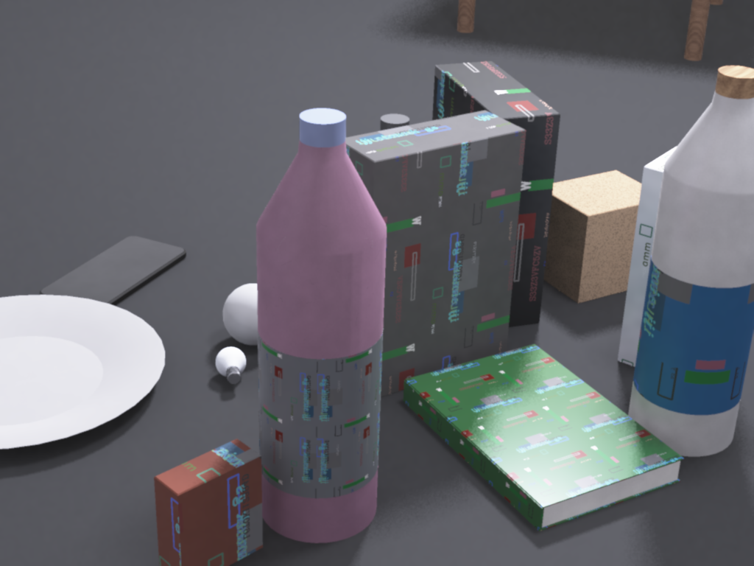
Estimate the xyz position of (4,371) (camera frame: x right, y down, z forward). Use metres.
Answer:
(-0.328, 0.078, 1.105)

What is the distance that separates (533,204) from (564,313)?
0.14m

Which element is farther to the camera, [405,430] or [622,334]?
[622,334]

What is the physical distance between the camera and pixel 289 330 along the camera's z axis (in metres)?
0.84

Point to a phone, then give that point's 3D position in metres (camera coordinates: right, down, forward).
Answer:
(118, 270), at (-0.263, -0.012, 1.276)

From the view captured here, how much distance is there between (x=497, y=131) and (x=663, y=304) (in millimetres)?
202

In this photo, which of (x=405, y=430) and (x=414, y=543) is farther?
(x=405, y=430)

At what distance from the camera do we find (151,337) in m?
1.14

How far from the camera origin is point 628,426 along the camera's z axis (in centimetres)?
102.5

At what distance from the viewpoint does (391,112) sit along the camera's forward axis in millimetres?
1753

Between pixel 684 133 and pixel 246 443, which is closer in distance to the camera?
pixel 246 443

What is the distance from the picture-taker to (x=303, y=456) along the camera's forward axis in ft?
2.89

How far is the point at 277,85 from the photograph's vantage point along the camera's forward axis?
1844mm

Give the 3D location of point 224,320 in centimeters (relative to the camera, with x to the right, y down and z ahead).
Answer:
(-14.0, 3.5, 115.2)

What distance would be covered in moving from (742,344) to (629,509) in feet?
0.52

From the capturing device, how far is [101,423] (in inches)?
39.85

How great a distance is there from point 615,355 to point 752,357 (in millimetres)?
129

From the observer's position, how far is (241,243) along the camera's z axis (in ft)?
4.47

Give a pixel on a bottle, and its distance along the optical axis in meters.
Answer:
(320, 340), 0.838 meters
